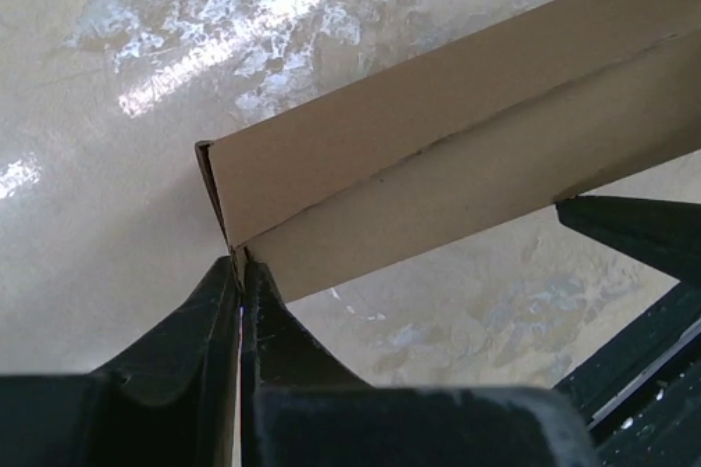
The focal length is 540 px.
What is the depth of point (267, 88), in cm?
24.2
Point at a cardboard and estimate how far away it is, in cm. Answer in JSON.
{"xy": [577, 93], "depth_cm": 14.1}
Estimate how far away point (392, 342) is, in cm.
25.8
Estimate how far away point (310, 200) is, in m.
0.14
